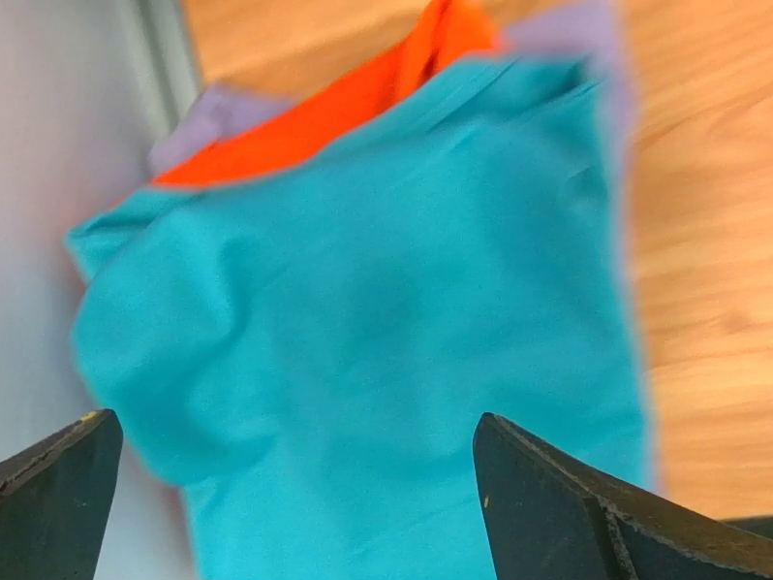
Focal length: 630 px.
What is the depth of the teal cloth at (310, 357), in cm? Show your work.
Physical size ≈ 22.7 cm
Edges: (91, 388), (629, 314)
Size in pixels = √((629 − 91)² + (388 − 314)²) = 543 px
Distance = focal length × physical size / size in pixels = 630 × 22.7 / 543 = 26.3 cm
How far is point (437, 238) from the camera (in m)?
0.258
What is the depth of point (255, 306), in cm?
27.7
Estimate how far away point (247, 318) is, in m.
0.278
